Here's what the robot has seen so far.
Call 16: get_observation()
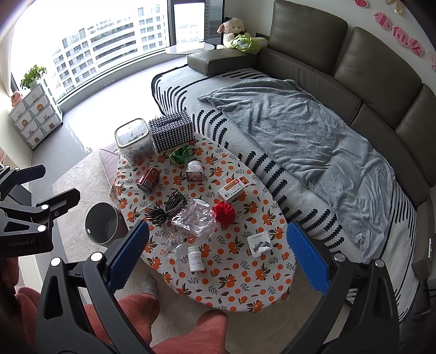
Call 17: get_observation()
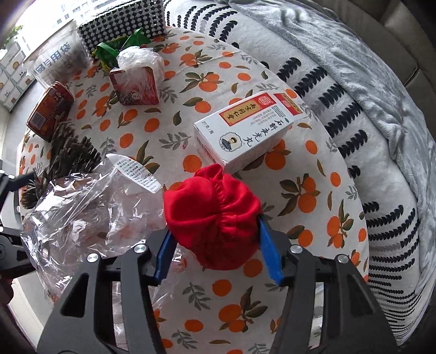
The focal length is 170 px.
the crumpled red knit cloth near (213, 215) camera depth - 10.3cm
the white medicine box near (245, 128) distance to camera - 14.3cm
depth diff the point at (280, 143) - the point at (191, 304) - 5.9cm
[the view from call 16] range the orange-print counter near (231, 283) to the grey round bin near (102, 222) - 80.9cm
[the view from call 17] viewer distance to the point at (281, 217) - 17.1cm
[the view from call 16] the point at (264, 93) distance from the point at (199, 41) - 283.7cm
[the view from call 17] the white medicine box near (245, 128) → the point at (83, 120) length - 24.3cm
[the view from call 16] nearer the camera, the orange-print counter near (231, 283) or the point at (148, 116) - the orange-print counter near (231, 283)
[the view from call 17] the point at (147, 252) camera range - 7.2cm
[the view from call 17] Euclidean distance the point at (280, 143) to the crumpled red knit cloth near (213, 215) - 13.9cm
